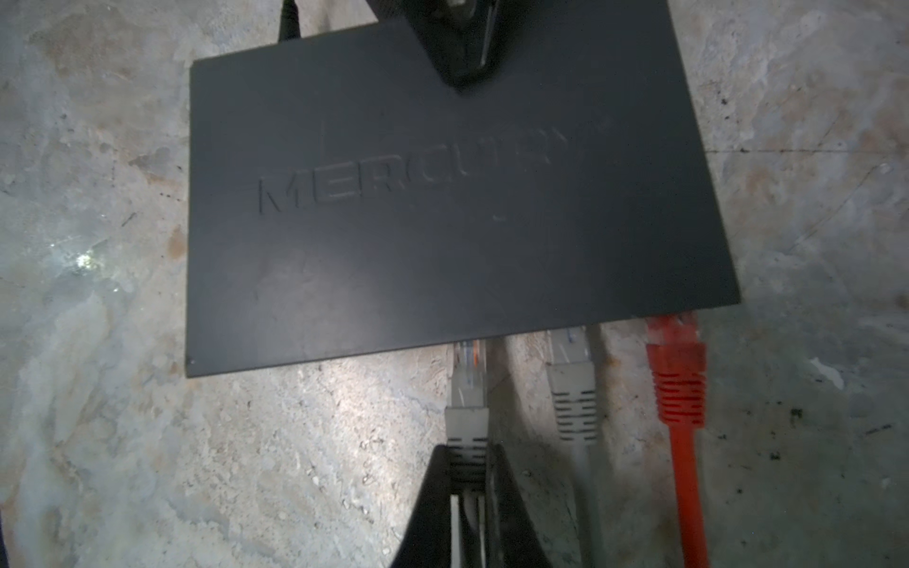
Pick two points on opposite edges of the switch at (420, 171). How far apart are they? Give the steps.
True size ~ 16.2 cm
Endpoints: (189, 202), (700, 135)
Size in the image = sqrt((700 - 189)**2 + (202 - 135)**2) = 515 px
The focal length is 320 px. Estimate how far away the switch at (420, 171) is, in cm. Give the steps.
Distance = focal length * true size / size in the image = 320 * 16.2 / 515 = 10.1 cm
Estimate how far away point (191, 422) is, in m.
0.12
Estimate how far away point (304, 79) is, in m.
0.11
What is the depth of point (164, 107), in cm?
14.2
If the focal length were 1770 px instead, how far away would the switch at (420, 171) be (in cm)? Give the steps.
Distance = focal length * true size / size in the image = 1770 * 16.2 / 515 = 55.7 cm
